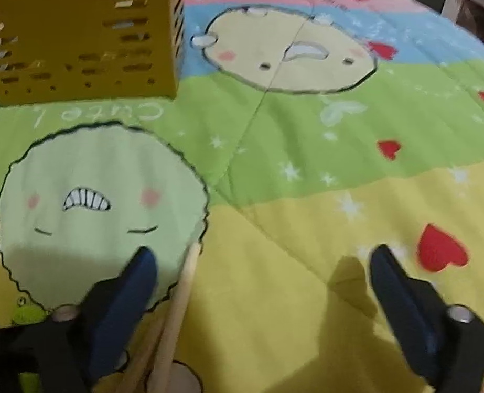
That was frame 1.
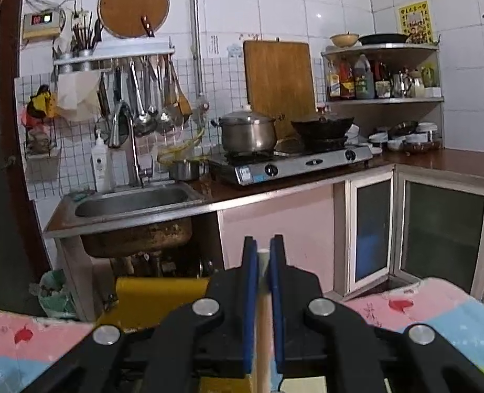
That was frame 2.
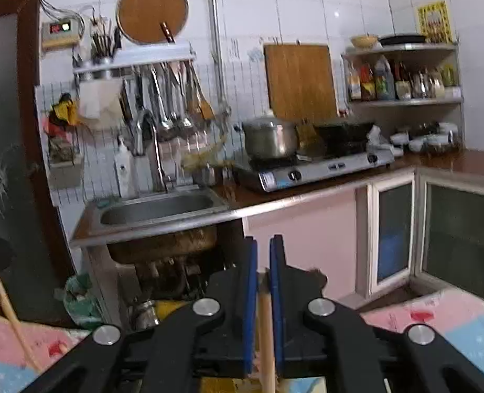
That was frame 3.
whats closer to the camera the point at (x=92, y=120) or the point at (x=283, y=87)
point at (x=92, y=120)

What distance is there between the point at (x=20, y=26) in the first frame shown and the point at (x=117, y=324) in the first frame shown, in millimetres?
190

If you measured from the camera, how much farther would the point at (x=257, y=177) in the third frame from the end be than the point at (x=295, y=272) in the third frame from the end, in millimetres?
30

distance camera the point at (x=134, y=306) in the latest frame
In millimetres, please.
1350

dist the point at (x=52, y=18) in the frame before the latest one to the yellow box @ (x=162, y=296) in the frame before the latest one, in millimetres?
1524

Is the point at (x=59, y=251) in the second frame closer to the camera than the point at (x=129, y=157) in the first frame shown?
No

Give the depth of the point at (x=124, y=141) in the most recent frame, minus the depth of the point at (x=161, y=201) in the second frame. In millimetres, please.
263

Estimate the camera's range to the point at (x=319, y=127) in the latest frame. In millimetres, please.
1505

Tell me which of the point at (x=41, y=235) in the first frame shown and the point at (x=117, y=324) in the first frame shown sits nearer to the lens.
point at (x=117, y=324) in the first frame shown

